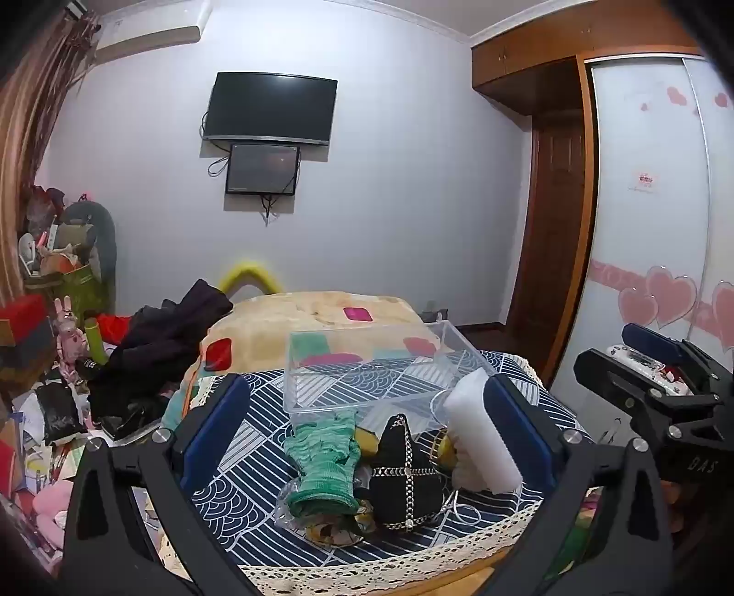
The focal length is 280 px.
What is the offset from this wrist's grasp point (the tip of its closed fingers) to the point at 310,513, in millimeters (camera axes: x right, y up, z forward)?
(-43, -129, 33)

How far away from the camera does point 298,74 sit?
4.001 feet

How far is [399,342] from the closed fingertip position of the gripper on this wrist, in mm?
317

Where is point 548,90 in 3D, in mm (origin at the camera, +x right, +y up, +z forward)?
(1274, 1455, 1273)

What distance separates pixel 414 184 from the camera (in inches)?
69.12

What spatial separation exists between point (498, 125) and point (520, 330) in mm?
1761

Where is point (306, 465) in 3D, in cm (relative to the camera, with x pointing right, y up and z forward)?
(-5.2, -14.5, 20.6)

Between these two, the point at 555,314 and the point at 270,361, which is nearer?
the point at 270,361

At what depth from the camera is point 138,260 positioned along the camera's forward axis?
4.164 feet

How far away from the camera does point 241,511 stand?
19.5cm

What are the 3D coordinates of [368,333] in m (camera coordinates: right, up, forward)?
(0.001, -0.055, 0.424)

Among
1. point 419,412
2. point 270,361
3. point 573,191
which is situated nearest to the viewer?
point 419,412

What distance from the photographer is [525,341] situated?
2148 millimetres

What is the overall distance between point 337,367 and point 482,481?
0.28 m

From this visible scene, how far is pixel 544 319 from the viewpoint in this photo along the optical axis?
1.95 metres

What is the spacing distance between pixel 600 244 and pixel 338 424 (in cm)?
144.6

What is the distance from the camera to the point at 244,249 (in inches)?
59.60

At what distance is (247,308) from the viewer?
0.83 m

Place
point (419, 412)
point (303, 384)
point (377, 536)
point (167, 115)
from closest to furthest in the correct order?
point (377, 536)
point (419, 412)
point (303, 384)
point (167, 115)

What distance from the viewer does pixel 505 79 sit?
4.445ft

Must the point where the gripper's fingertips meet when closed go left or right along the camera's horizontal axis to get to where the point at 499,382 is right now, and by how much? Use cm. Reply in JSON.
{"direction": "right", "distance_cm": 5.1}

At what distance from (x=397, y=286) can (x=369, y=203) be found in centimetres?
60.9

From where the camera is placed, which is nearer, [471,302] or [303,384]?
[303,384]

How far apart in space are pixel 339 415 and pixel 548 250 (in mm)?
2263

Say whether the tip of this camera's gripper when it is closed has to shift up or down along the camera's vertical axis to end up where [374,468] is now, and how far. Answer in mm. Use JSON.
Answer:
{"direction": "down", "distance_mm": 105}

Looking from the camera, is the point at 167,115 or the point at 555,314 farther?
the point at 555,314

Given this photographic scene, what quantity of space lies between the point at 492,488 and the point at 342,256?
1627mm
